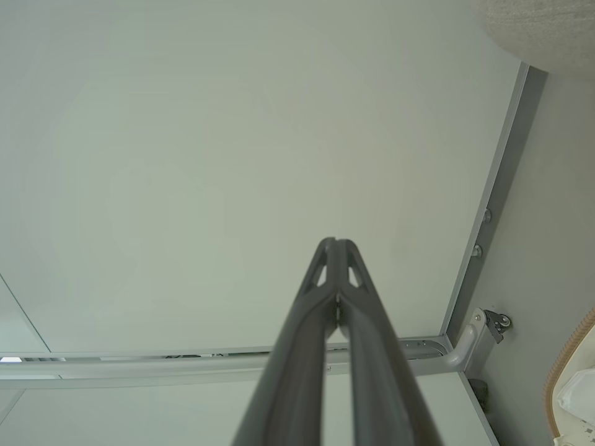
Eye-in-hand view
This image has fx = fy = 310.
Query: How far from the camera would you say point (139, 380) is? Tell me briefly.
Result: Around 33.0 in.
Query: Compute the depth of point (566, 113) in camera coordinates. Tell me briefly.
Result: Its depth is about 19.8 in.
Query: Out of point (184, 351) and point (318, 60), which one is the farther away? Tell me briefly.
Result: That would be point (184, 351).
Query: I'd like the distance from the camera to point (213, 379). Tell me briefly.
Result: It's about 32.8 in away.
Query: Work out how far point (380, 134) is from the camera's viewpoint. Tell me briefly.
Result: That's 23.5 in.
Query: Please give distance of point (139, 380) from point (380, 134). Tell me briefly.
Result: Straight line: 34.3 in.
Query: What's the as-the-crow-flies distance from point (184, 351) to point (213, 379)? Tell me briefly.
Result: Estimated: 5.8 in.
Query: What is the distance between the camera and point (509, 37)? Tell me briefly.
Result: About 9.7 in from the camera.
